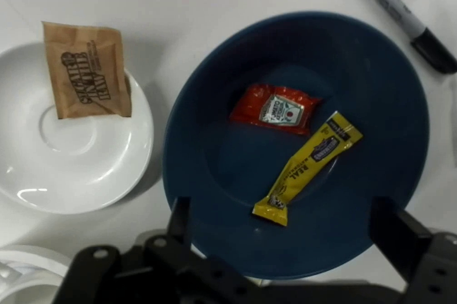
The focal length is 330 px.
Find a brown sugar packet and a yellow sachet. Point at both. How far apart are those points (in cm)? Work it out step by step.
Brown sugar packet: pixel (89, 71), depth ~ 21.5 cm
Yellow sachet: pixel (306, 167), depth ~ 27.4 cm
Difference across the image ~ 16.8 cm
Depth difference = 27.4 - 21.5 = 5.9 cm
Straight-line distance = sqrt(difference across the image**2 + depth difference**2) = sqrt(16.8**2 + 5.9**2) = 17.8 cm
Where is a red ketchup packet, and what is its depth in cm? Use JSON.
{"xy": [275, 108], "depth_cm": 25.6}
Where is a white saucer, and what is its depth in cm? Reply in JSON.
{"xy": [63, 177], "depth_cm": 24.8}
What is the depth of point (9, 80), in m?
0.219
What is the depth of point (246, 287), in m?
0.086
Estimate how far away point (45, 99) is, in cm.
23.2
